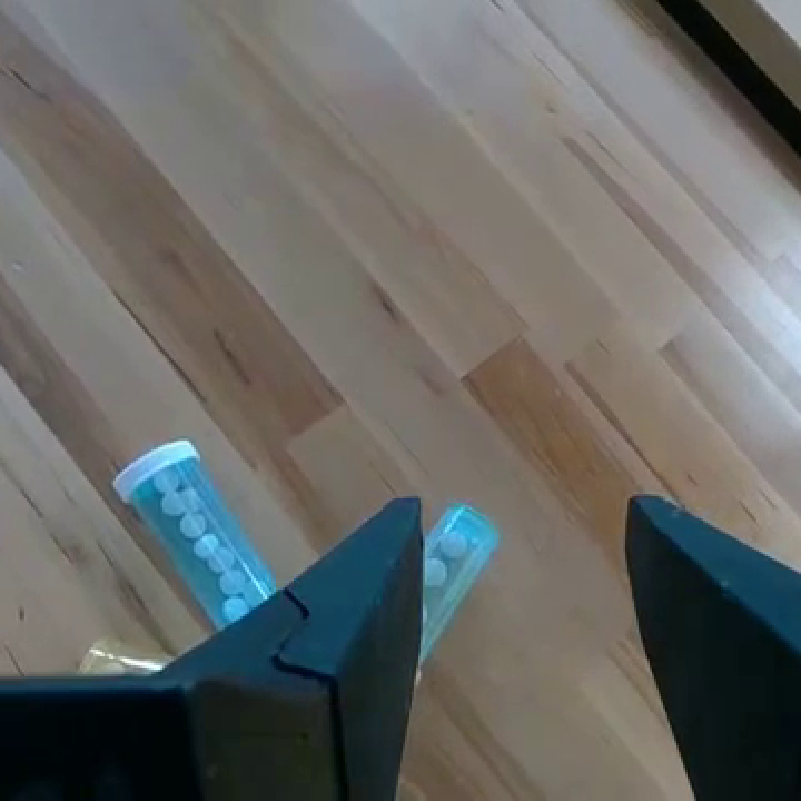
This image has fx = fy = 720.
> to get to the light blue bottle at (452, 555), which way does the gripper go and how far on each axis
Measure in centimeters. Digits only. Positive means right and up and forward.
-1.7, -8.5, +12.5
